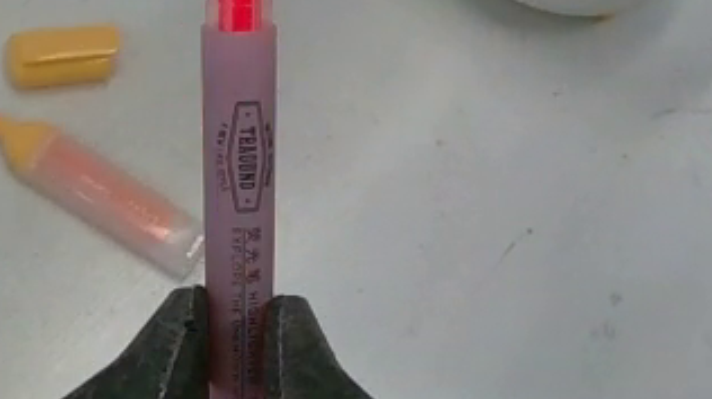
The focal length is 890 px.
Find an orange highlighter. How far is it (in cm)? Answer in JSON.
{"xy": [48, 161], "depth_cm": 34.8}
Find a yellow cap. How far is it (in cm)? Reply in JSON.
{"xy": [57, 55], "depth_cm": 35.8}
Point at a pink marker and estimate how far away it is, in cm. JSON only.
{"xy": [237, 37], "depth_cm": 12.5}
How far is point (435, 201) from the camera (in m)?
0.39
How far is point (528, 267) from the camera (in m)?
0.39
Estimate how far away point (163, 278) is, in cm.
35.3
